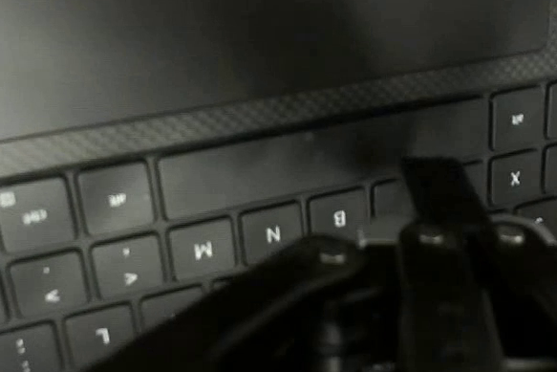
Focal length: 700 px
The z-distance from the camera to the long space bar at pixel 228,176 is 17.7 cm.
